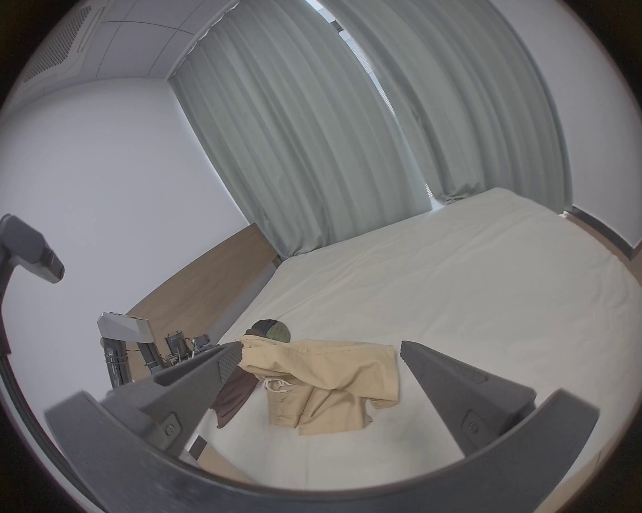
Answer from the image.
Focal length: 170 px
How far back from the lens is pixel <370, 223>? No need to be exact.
I'd say 1.33 metres.
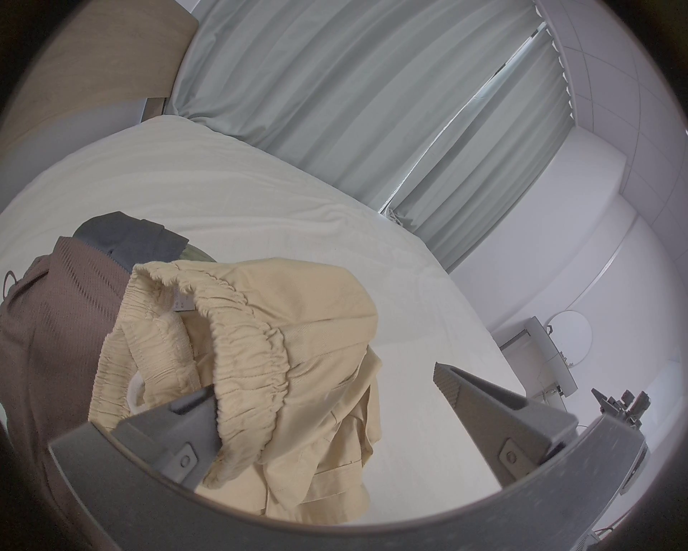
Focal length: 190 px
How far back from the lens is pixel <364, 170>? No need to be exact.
I'd say 1.05 metres.
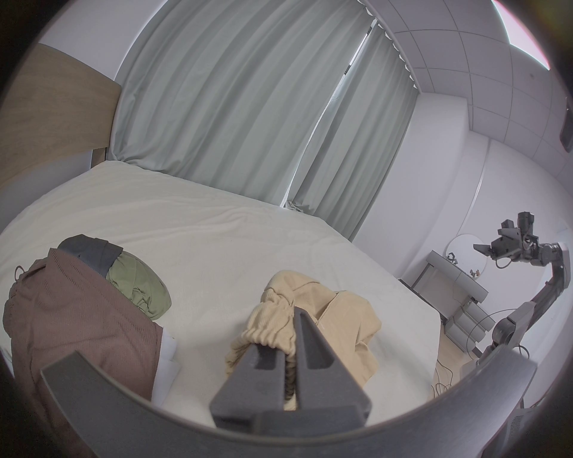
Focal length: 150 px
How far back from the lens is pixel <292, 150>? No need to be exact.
I'd say 1.20 metres.
